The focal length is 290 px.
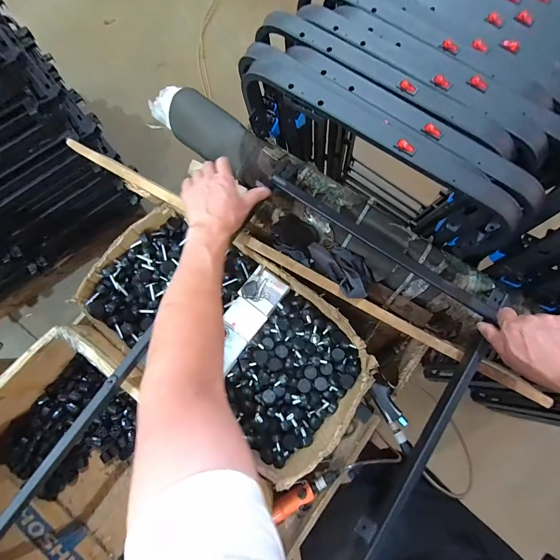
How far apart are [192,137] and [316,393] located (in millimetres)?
630

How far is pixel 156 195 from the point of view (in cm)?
62.1

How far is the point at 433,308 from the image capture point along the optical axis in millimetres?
577

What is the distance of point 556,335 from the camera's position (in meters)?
0.392

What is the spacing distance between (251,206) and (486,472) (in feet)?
5.513

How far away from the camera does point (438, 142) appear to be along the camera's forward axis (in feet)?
1.342

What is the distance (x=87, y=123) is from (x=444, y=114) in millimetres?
1039

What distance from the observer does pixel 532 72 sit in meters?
0.440

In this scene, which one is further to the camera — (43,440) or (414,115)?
(43,440)

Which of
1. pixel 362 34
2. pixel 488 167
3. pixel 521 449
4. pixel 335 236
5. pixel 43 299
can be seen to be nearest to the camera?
pixel 488 167

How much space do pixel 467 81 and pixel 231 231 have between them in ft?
1.354

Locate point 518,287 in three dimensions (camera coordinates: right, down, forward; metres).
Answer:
(0.453, 0.014, 0.556)

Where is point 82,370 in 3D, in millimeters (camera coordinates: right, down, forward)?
(-438, 202, 650)

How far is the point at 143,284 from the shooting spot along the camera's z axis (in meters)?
0.660

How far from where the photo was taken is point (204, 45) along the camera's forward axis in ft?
5.627

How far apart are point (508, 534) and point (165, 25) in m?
3.515

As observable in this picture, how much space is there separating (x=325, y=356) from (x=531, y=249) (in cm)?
41.3

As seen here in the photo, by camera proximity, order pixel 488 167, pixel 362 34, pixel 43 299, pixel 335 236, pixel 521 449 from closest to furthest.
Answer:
1. pixel 488 167
2. pixel 362 34
3. pixel 335 236
4. pixel 521 449
5. pixel 43 299

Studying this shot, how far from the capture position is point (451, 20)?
0.463m

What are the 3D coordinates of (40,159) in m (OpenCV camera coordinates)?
(-0.758, -0.381, 0.924)

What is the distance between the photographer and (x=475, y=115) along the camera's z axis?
419mm

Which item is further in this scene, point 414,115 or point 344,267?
point 344,267

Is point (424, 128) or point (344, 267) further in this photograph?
point (344, 267)
